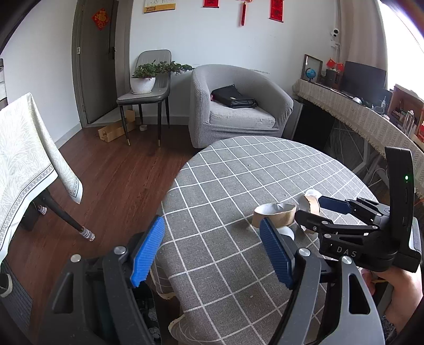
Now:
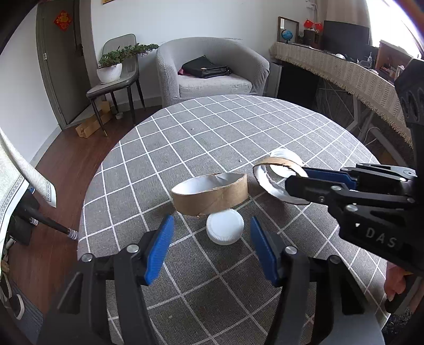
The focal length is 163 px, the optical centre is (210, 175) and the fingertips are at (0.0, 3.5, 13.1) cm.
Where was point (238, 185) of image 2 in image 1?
[292, 211]
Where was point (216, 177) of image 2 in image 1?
[277, 205]
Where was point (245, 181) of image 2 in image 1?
[295, 210]
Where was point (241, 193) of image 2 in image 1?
[293, 217]
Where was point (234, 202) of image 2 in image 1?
[289, 222]
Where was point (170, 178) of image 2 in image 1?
[241, 202]
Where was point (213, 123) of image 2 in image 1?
[263, 162]
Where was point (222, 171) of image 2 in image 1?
[276, 201]
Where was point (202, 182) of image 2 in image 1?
[269, 207]
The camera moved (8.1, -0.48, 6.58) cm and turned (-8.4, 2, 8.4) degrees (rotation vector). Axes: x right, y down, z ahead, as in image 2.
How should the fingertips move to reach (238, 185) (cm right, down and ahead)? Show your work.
Same point in image 1: (292, 211)
Lens distortion: too large to triangulate
Estimated depth ≈ 13.0 cm
Right of the camera = (x - centre x) · depth / focal length = (238 - 210) · 13.0 / 163 = 2.2 cm
Down from the camera = (y - centre y) · depth / focal length = (185 - 175) · 13.0 / 163 = 0.8 cm
From the fingertips = (right, down, depth) - fingertips = (2.2, 0.8, 13.0) - (0.0, 3.5, 13.1) = (2.2, -2.7, -0.1) cm
If I closed now, would that point be between the fingertips? no
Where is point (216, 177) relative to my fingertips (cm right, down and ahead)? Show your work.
Same point in image 1: (277, 205)
Lens distortion: too large to triangulate
Estimated depth ≈ 14.6 cm
Right of the camera = (x - centre x) · depth / focal length = (216 - 210) · 14.6 / 163 = 0.5 cm
Down from the camera = (y - centre y) · depth / focal length = (177 - 175) · 14.6 / 163 = 0.2 cm
From the fingertips = (right, down, depth) - fingertips = (0.5, 0.2, 14.6) - (0.0, 3.5, 13.1) = (0.5, -3.3, 1.5) cm
If I closed now, would that point be between the fingertips? no
